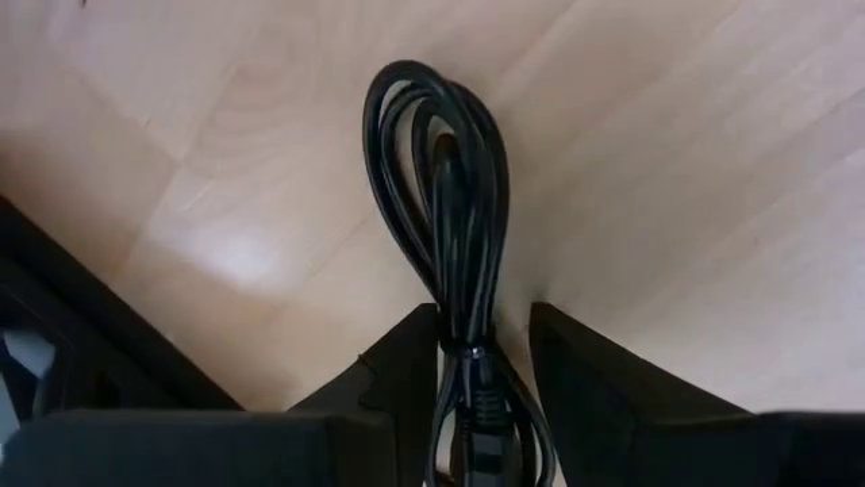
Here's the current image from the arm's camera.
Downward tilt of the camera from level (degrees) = 63
